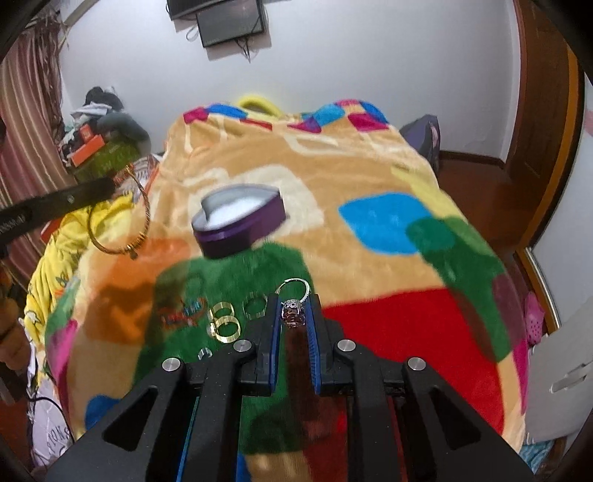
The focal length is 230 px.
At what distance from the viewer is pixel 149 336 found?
15.5 centimetres

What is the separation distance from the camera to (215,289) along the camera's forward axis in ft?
0.628

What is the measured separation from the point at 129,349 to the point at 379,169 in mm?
361

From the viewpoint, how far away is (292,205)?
0.884 feet

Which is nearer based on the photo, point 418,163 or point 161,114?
point 418,163

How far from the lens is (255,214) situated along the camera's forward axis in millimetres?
218

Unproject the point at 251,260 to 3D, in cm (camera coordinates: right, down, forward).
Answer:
(-3.5, 1.4, 21.0)

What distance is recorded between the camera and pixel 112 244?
0.226 meters

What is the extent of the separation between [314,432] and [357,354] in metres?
0.077

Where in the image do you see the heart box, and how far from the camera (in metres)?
(241,226), 0.212 metres

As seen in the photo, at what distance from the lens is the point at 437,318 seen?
13.1 centimetres

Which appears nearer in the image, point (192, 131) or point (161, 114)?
point (192, 131)

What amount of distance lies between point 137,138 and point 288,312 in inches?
76.31

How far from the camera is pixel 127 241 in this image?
235mm

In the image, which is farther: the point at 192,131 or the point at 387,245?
the point at 192,131

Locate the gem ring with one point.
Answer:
(293, 315)

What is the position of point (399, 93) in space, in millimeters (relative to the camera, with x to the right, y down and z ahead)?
(722, -985, 1123)

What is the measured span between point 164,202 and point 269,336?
0.318 metres

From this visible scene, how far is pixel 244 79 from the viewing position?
116.1cm
